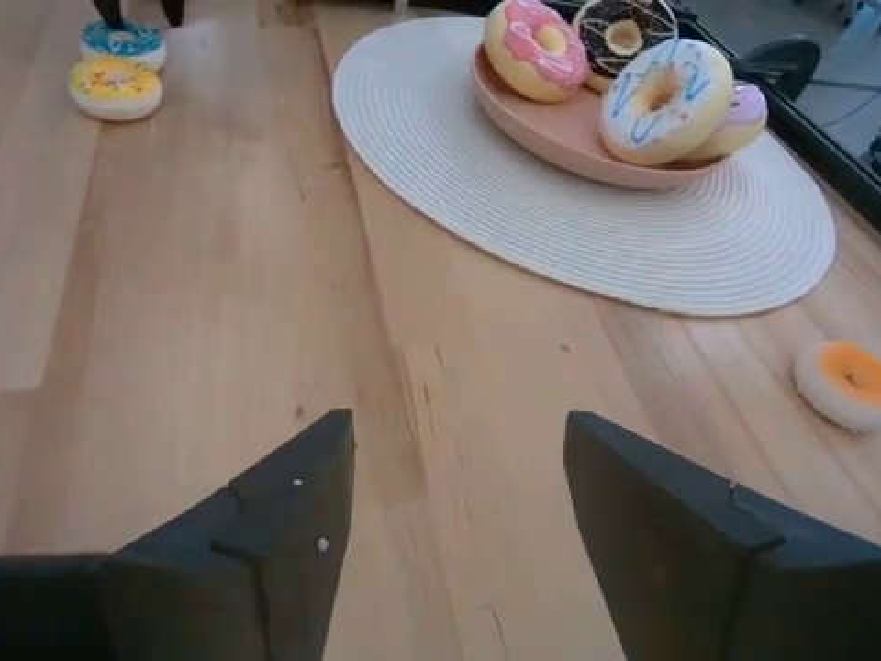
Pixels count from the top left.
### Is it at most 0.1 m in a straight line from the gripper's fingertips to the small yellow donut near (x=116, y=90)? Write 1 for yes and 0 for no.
0

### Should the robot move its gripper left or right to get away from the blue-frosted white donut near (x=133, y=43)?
right

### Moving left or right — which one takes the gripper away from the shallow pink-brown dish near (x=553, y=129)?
left

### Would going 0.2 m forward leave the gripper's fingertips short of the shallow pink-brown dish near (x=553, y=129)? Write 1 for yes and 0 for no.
1

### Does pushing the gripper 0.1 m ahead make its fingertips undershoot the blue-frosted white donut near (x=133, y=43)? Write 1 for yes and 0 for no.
1

